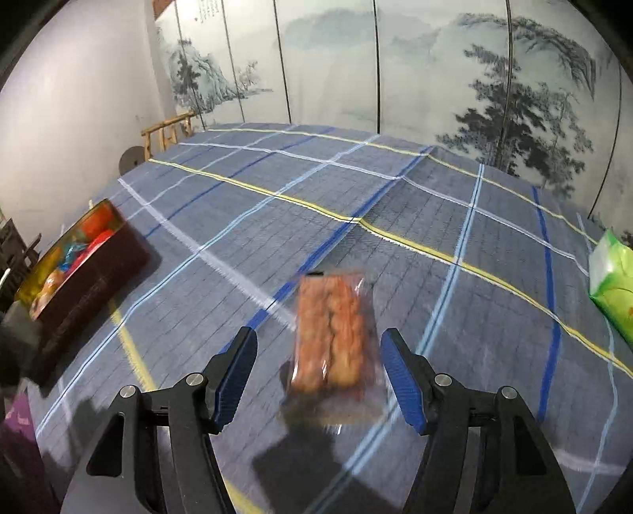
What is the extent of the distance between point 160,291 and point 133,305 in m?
0.034

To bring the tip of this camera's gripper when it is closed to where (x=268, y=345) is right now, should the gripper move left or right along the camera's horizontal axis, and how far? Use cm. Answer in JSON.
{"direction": "left", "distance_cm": 3.2}

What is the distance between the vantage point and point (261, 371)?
0.441ft

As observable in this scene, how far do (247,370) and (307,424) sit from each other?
5.1cm

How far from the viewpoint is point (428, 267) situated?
0.584 ft

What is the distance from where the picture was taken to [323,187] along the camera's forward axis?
27.6 cm

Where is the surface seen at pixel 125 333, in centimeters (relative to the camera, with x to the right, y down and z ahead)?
(-16.4, 5.6, 15.5)

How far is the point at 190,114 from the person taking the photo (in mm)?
1082

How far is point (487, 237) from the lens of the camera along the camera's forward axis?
0.197 metres

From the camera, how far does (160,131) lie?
3.593 ft

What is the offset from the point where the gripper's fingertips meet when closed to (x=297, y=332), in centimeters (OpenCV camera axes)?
(-1.2, -0.1, 0.3)

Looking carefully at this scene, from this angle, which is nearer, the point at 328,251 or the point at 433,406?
the point at 433,406

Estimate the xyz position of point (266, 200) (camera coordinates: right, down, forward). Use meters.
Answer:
(-0.059, -0.077, 0.266)

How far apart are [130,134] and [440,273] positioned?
136.88 inches

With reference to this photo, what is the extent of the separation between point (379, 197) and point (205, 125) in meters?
1.982

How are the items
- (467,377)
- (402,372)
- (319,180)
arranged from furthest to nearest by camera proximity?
(319,180) > (467,377) > (402,372)

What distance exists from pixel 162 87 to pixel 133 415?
3.564 m

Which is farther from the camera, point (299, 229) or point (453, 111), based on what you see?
point (453, 111)

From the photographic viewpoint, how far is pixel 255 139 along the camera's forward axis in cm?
45.5

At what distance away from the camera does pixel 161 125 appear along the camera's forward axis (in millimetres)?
1071

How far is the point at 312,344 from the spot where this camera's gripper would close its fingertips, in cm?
0.6

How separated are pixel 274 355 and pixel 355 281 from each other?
0.070 m

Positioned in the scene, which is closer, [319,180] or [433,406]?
[433,406]

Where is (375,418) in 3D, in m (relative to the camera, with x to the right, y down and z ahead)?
(0.031, 0.080, 0.110)

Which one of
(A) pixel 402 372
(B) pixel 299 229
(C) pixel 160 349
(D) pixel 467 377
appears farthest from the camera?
(B) pixel 299 229

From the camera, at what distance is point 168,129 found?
1.131 m

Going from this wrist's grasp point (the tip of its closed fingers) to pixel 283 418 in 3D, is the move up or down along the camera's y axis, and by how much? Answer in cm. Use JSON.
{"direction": "down", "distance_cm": 4.5}
